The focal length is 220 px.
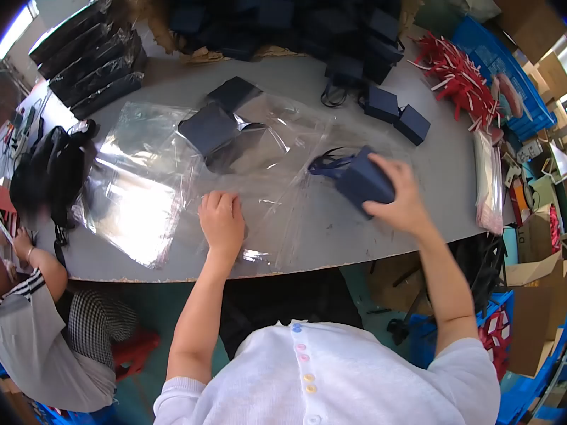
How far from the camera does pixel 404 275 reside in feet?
2.248

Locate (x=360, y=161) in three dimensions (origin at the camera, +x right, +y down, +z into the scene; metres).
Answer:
(0.124, -0.084, 0.336)

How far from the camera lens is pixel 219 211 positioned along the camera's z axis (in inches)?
13.31

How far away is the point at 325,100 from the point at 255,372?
0.585 m

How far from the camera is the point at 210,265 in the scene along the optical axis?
33.7cm

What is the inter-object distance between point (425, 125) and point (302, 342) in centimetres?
62.4

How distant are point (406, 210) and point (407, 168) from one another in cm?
9.1

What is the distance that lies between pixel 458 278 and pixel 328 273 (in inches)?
12.84

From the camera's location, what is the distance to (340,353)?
22.1cm

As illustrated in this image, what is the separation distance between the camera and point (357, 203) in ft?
1.202

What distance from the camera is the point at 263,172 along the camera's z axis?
441 millimetres

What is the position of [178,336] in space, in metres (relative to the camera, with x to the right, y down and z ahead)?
(-0.180, 0.206, 0.296)

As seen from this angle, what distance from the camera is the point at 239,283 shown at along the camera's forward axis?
542 mm

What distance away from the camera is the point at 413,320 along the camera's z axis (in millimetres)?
1005

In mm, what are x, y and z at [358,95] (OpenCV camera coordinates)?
(210, -336, 535)

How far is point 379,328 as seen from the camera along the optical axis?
1063 mm
